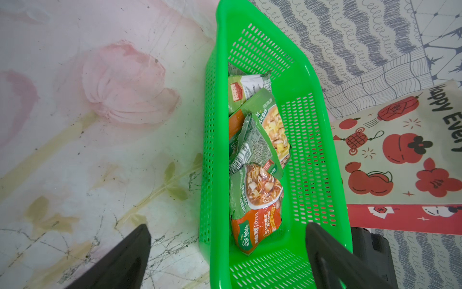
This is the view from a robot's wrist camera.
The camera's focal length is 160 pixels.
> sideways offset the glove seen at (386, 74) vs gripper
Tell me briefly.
I can't tell, because I don't see any glove.
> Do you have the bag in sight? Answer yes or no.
yes
